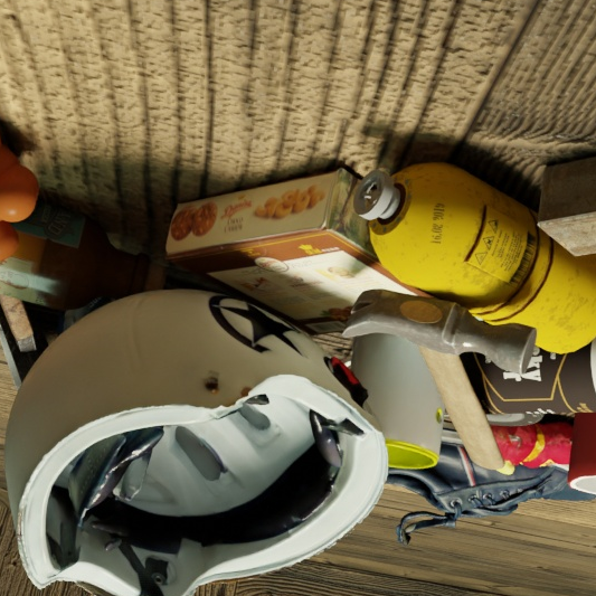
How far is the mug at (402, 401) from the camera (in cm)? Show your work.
Edges: (376, 333), (428, 468)
True span ≈ 11.5 cm
Span in the image = √((428 - 376)² + (468 - 333)²) = 145 px
Focal length ≈ 1030 px
Depth = focal length × true span / span in the image = 1030 × 11.5 / 145 = 81.7 cm
